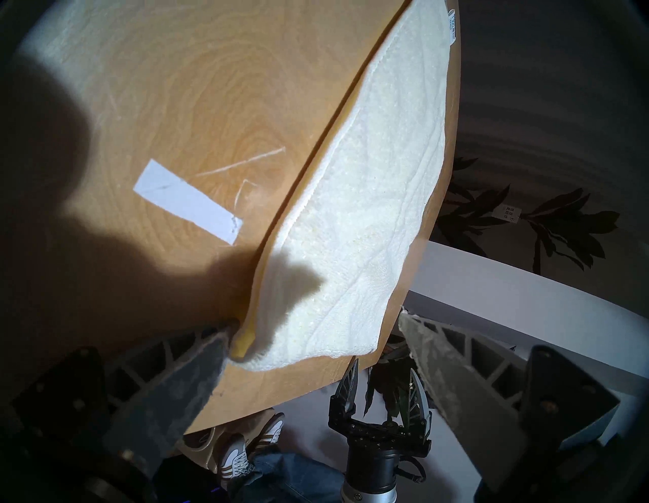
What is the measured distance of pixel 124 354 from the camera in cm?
6.5

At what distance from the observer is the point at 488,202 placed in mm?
1120

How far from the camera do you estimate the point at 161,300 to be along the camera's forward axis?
0.08 m

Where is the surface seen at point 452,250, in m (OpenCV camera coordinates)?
(0.478, 0.002, 0.861)

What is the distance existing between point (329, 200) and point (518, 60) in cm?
110.3

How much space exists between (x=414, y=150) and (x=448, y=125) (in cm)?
27.2

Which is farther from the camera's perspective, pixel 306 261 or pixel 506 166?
pixel 506 166

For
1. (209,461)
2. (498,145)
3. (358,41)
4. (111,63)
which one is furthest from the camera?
(498,145)

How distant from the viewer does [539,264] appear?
1081mm

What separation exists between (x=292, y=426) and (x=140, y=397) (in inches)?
55.95

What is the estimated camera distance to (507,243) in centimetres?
116.0

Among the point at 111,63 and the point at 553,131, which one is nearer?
the point at 111,63

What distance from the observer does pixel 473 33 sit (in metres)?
0.68

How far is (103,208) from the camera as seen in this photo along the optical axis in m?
0.06

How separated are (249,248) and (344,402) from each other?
0.32 metres

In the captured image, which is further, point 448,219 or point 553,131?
point 448,219

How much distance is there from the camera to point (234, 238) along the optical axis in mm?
101

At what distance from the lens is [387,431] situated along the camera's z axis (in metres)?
0.30

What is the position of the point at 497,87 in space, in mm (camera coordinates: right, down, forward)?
(704, -645, 821)

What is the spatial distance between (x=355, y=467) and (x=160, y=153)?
0.38 m

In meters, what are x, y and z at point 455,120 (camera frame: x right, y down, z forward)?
(0.298, -0.283, 0.498)

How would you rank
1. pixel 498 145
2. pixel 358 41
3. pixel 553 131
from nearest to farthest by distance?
pixel 358 41 → pixel 553 131 → pixel 498 145

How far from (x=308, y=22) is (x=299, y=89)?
30mm
